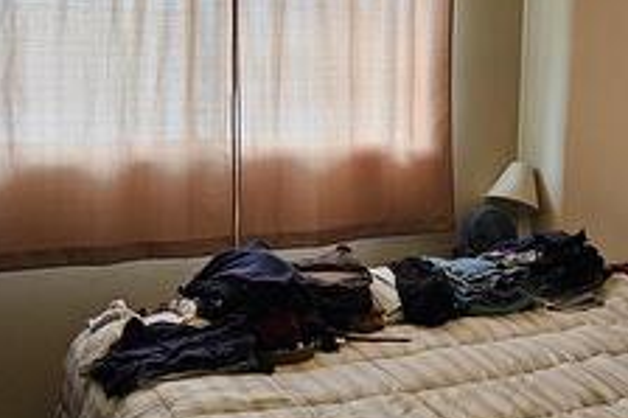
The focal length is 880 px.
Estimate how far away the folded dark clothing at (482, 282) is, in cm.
292.4
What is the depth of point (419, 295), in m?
2.78
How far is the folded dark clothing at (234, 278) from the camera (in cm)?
254.7
